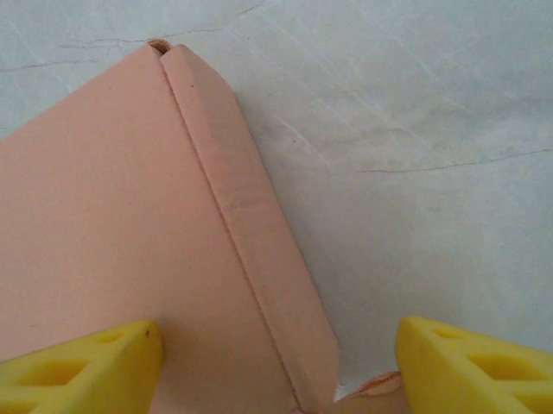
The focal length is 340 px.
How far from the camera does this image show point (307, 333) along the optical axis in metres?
0.092

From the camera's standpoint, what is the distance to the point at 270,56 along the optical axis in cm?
12.2

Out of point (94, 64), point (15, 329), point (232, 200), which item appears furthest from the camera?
point (94, 64)

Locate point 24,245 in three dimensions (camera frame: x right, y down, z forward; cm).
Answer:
(-7.8, 1.2, 10.5)

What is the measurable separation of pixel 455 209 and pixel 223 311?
8.0 centimetres

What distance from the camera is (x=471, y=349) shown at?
70 millimetres

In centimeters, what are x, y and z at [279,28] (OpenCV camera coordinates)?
(0.3, -6.4, 12.0)

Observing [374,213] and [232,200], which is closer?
[232,200]

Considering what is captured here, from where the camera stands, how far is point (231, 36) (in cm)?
12.5

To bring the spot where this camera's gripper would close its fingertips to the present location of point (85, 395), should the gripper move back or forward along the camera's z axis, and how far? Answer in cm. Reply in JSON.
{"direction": "back", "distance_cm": 3.3}

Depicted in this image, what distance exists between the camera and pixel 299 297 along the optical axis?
0.099 meters

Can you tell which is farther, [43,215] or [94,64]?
[94,64]

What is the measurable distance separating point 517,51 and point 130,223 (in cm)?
12.5

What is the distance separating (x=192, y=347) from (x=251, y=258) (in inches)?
1.14

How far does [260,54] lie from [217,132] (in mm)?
49

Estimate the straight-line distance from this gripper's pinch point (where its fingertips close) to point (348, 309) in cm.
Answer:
3.7

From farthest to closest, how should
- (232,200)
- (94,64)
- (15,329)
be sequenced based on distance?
(94,64), (15,329), (232,200)

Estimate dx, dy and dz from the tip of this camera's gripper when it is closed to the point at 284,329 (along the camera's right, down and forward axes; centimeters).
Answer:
(0.1, -0.6, -1.1)

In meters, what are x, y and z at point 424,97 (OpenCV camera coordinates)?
(0.049, -0.036, 0.109)

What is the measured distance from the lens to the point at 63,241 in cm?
10.1

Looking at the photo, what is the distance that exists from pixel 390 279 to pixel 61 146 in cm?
11.2

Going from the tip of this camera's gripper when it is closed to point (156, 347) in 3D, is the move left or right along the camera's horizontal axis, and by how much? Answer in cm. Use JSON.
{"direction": "left", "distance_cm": 3.3}

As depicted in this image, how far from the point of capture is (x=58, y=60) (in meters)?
0.145

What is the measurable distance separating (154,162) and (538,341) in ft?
0.417

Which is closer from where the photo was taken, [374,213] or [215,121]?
[215,121]

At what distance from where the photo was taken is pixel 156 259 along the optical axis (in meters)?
0.090

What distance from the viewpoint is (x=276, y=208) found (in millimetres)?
116
